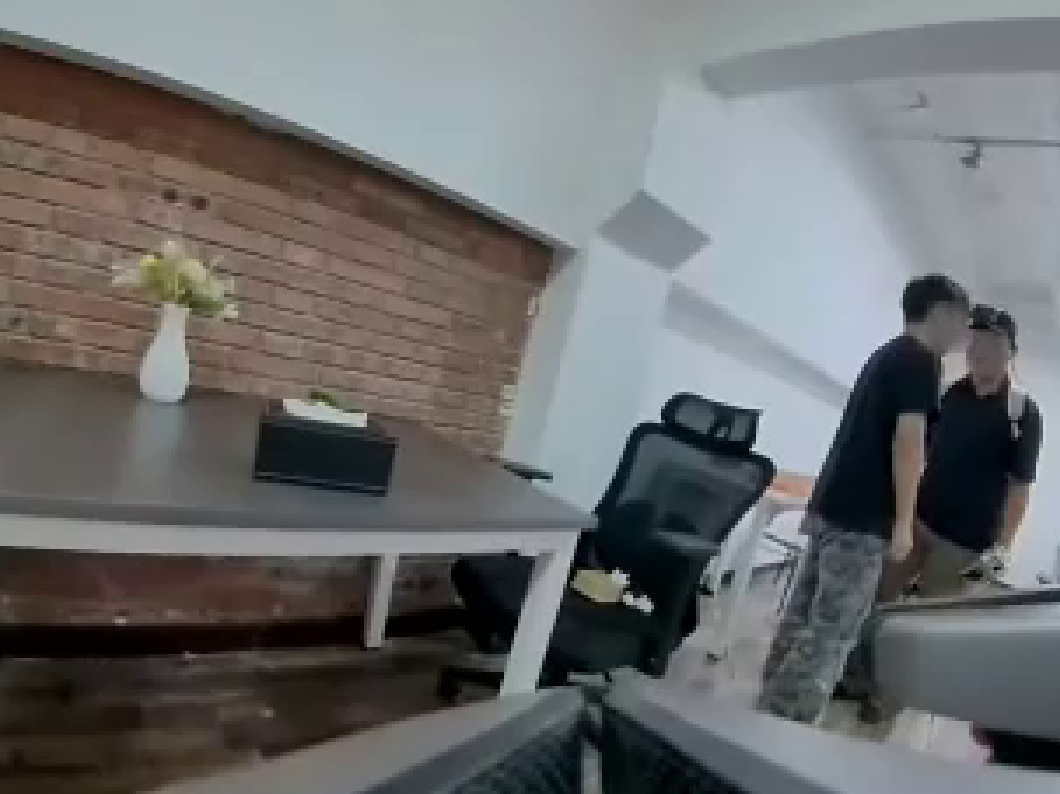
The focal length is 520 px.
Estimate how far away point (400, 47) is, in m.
1.108
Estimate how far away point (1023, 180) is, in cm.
270.3
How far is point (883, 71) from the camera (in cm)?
125.0
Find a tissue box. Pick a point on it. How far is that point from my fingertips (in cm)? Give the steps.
Where the fingertips would meet: at (626, 685), depth ≈ 11.0 cm
Tissue box: at (323, 452), depth ≈ 73.6 cm
Forward = object depth - fingertip depth = 73.6 - 11.0 = 62.6 cm
Right of the fingertips ≈ -40.5 cm
Down from the fingertips ≈ -3.8 cm
Distance = √(forward² + right² + down²) = √(62.6² + (-40.5)² + (-3.8)²) = 74.7 cm
